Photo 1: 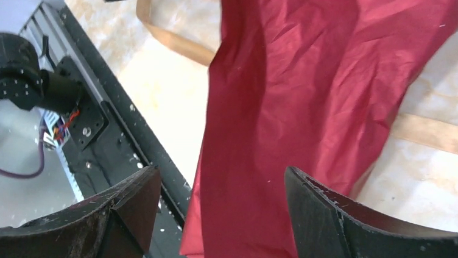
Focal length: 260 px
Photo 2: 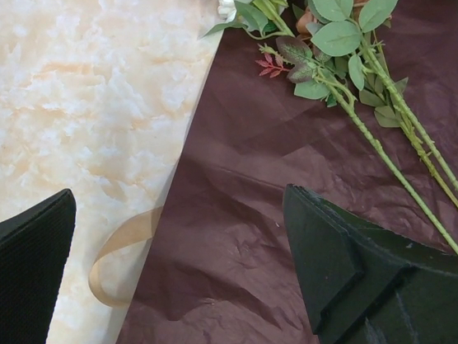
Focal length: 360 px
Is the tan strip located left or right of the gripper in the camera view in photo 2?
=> left
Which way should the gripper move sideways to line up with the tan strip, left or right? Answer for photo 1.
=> right
